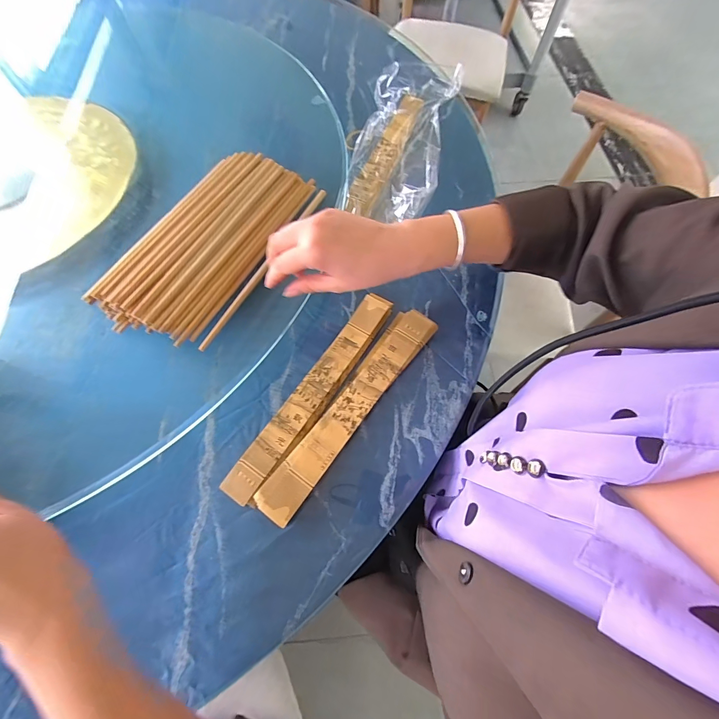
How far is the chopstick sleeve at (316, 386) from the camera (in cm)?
38.0
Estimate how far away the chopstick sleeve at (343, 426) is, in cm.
36.6
